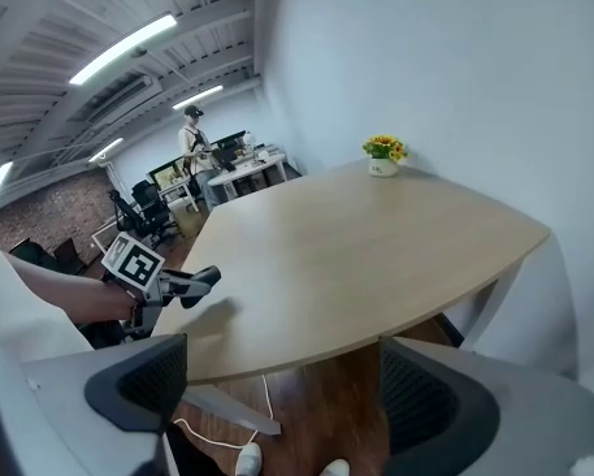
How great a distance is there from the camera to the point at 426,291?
309 mm

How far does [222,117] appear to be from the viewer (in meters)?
4.332

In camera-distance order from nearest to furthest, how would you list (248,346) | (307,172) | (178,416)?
1. (248,346)
2. (178,416)
3. (307,172)

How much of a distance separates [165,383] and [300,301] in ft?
1.085

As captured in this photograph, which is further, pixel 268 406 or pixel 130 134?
pixel 130 134

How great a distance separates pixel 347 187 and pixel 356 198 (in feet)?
0.417

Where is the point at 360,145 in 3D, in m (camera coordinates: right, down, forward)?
(0.423, -0.613, 1.209)

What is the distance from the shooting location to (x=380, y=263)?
0.402 metres

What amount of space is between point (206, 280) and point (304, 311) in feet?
0.712

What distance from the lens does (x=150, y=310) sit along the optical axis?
28.3cm

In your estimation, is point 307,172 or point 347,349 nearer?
point 347,349

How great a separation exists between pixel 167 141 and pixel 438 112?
5.600m

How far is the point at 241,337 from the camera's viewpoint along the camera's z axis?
13.06 inches

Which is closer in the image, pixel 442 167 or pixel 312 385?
pixel 442 167

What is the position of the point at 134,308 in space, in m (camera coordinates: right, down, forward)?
(-0.278, 0.121, 0.264)

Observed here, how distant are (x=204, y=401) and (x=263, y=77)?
500.9 cm

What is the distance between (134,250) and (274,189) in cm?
88.4

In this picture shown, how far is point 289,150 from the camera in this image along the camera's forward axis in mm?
3919

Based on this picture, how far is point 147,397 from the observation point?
45 mm

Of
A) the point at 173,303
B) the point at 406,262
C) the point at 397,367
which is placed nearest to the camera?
the point at 397,367

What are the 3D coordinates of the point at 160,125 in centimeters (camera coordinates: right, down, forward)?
(-333.2, -283.1, 387.2)

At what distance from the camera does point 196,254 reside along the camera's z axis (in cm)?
66.2

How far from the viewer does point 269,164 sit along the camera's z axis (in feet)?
6.574
